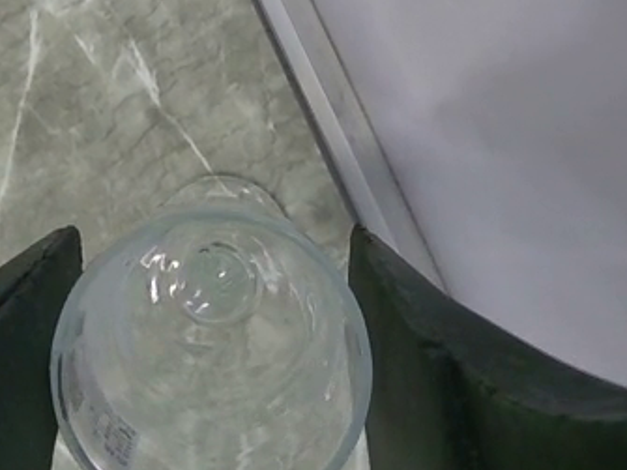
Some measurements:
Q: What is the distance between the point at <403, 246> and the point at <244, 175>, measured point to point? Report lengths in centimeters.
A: Approx. 8.1 centimeters.
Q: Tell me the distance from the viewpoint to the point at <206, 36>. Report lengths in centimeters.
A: Approx. 32.6 centimeters.
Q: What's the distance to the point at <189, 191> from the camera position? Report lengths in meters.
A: Approx. 0.330 meters.
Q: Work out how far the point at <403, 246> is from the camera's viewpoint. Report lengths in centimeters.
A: Approx. 35.0 centimeters.
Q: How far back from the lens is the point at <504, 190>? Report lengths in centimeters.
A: Approx. 26.6 centimeters.
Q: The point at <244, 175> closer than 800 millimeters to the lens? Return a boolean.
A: True
